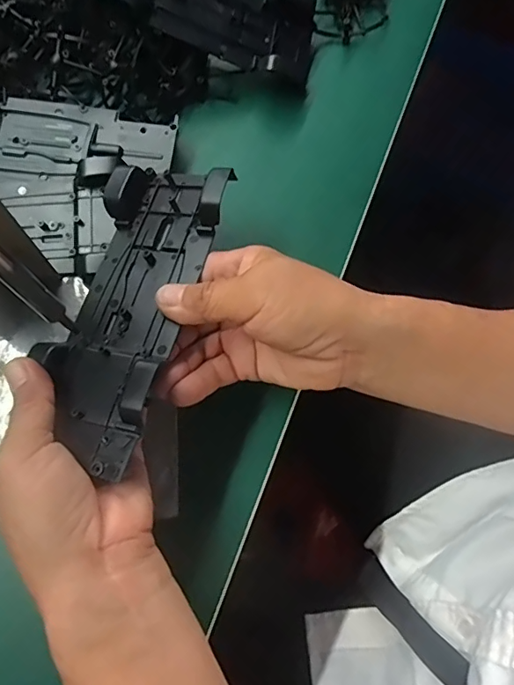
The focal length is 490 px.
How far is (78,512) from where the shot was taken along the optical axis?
0.212 meters

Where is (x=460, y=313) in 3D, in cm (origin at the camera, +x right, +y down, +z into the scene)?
(10.9, -1.6, 27.2)

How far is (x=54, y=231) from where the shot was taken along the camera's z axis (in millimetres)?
331

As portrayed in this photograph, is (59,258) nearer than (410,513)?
Yes

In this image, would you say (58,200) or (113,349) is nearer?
(113,349)

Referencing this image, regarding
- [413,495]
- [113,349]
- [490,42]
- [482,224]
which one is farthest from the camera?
[482,224]

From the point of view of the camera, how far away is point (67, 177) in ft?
1.111

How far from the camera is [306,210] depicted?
1.230 ft

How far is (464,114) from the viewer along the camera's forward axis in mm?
935

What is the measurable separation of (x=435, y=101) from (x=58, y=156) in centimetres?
83.4

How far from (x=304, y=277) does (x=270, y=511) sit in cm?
42.4

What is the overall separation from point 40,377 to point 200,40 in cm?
27.6

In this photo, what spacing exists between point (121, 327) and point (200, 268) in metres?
0.056

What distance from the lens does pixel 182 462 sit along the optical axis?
29.7 cm

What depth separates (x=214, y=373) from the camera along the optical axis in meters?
0.276

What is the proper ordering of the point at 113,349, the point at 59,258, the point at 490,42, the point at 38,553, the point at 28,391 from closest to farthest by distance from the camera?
the point at 38,553
the point at 28,391
the point at 113,349
the point at 59,258
the point at 490,42

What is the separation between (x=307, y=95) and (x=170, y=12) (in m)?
0.121

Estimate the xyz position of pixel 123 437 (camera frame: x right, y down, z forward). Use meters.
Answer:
(-0.065, 0.046, 0.238)

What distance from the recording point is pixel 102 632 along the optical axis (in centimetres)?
20.5

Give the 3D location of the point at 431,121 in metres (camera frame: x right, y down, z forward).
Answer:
(0.340, -0.432, 0.976)

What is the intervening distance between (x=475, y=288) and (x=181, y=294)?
1.045m

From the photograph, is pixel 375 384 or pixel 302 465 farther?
pixel 302 465

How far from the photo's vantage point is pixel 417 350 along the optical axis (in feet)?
0.860
